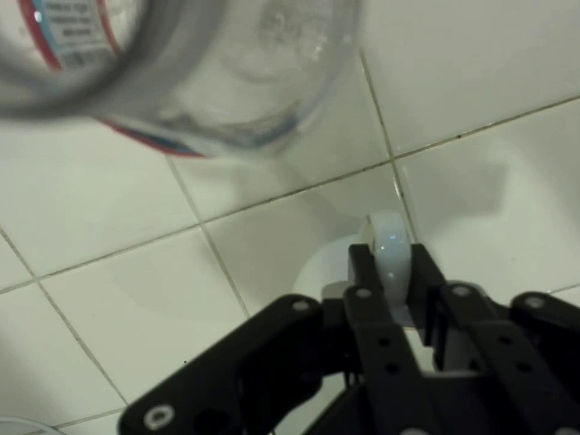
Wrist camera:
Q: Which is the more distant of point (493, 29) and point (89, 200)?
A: Point (89, 200), it's more distant.
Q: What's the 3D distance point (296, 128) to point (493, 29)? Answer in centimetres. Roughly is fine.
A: 10 cm
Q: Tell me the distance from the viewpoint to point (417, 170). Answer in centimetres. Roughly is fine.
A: Somewhere near 23 cm.
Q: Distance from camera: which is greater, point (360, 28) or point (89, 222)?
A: I'd go with point (89, 222).
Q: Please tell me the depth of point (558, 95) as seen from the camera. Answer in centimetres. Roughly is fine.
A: Looks like 21 cm.
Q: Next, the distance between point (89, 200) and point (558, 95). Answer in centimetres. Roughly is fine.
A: Roughly 25 cm in a straight line.
